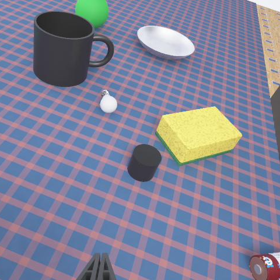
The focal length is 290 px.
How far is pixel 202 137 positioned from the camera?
1.269 ft

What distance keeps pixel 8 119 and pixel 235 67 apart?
0.48 metres

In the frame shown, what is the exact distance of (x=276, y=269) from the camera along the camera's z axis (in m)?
0.29

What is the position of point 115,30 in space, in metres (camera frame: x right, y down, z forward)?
(-0.053, -0.235, 0.626)

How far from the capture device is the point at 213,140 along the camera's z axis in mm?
389

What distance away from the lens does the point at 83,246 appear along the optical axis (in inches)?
11.00

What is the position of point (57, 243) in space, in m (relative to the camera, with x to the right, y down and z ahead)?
(-0.078, 0.098, 0.274)

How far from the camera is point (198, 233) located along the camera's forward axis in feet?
1.07

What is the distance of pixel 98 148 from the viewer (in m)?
0.37

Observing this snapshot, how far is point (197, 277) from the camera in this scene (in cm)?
29.0

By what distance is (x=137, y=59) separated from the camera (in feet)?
1.84

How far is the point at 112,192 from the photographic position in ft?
1.09

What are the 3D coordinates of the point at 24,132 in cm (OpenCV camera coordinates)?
(-14.4, -0.9, 35.8)
